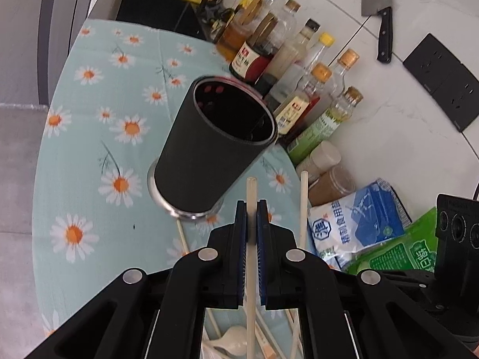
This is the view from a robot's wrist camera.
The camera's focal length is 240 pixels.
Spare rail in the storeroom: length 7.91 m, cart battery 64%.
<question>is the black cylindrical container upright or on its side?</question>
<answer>It is standing upright.</answer>
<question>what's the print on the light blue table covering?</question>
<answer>White daisies with orange centres</answer>
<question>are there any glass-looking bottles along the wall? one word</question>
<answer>Yes</answer>
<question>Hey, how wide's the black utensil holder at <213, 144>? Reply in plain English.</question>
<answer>0.095 m, roughly.</answer>
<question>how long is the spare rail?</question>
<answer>7.91 m</answer>
